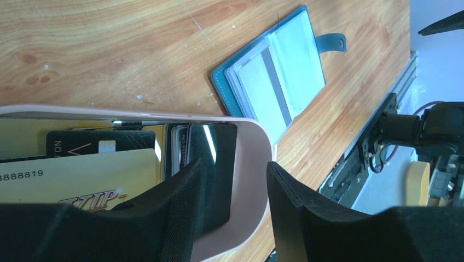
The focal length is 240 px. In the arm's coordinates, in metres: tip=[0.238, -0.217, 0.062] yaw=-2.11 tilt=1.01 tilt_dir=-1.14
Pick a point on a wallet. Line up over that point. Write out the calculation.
Wallet: pixel (268, 81)
Spot straight below the gripper: (206, 155)
Gap right in the picture: about 0.076 m
Gap up in the picture: about 0.060 m
Picture right, in the arm's axes = (cos(yaw), sin(yaw)) = (cos(-2.11), sin(-2.11)) = (-0.513, -0.858)
Picture up, in the arm's axes = (-sin(yaw), cos(yaw)) = (0.858, -0.513)
Move = gap right * picture right + gap up * picture up = 0.076 * (-0.513, -0.858) + 0.060 * (0.858, -0.513) = (0.012, -0.096) m
Goal = tip + move = (0.238, -0.217) + (0.012, -0.096) = (0.250, -0.313) m
Length of the move = sqrt(0.012^2 + (-0.096)^2) = 0.097 m
Already lined up (within 0.02 m)? 0.097 >= 0.02, so no
